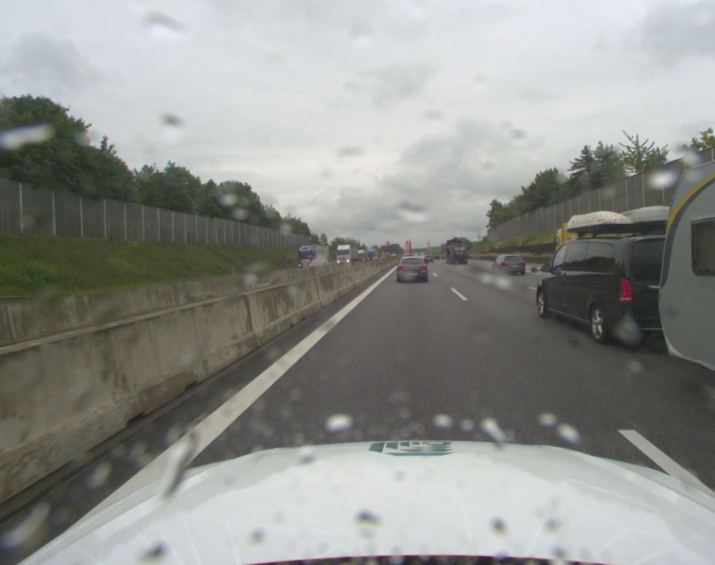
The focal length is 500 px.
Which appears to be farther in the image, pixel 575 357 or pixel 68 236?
pixel 68 236

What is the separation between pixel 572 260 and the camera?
31.5ft

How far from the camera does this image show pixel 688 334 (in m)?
5.97

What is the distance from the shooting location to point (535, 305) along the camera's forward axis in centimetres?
1410

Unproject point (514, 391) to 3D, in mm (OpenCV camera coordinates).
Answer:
(1748, 1182, 5449)

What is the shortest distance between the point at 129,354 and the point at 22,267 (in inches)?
1582

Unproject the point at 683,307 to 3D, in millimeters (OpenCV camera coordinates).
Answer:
(4117, 315, 5963)

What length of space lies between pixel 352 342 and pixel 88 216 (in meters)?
55.2

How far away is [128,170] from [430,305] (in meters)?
57.2

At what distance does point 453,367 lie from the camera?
262 inches

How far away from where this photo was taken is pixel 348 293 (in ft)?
66.6

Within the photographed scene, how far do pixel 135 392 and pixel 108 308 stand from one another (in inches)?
300

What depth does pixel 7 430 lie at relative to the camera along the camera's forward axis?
3595 mm

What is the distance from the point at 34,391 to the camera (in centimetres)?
381

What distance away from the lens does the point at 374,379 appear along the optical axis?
618 centimetres

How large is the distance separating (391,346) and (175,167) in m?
78.7

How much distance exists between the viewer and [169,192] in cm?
7602

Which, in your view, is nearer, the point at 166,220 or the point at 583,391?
the point at 583,391

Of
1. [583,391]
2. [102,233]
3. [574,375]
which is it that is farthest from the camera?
[102,233]

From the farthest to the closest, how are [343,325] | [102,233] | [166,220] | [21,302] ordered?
1. [166,220]
2. [102,233]
3. [343,325]
4. [21,302]

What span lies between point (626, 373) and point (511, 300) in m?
9.93

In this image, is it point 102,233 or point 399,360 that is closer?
point 399,360

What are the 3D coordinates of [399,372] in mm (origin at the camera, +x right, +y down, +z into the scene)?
(574, 1149, 6572)
